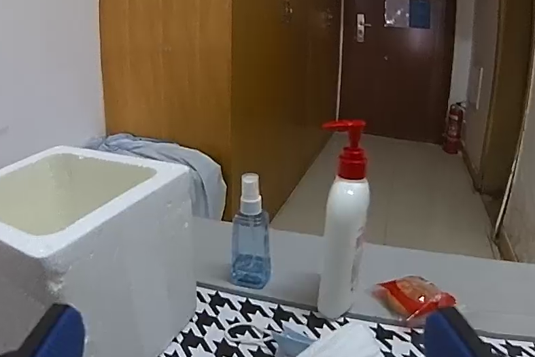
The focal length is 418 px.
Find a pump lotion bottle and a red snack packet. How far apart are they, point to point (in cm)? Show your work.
Pump lotion bottle: at (344, 229), depth: about 37.5 cm
Red snack packet: at (415, 296), depth: about 40.5 cm
Gap in the image plane: about 11.6 cm
Depth gap = 40.5 - 37.5 = 3.0 cm
Straight-line distance = sqrt(gap in the image plane^2 + depth gap^2) = sqrt(11.6^2 + 3.0^2) = 12.0 cm
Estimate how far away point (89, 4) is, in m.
1.45
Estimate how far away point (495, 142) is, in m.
2.43
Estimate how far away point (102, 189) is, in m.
0.40
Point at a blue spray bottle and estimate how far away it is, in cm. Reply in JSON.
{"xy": [250, 236], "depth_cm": 44.9}
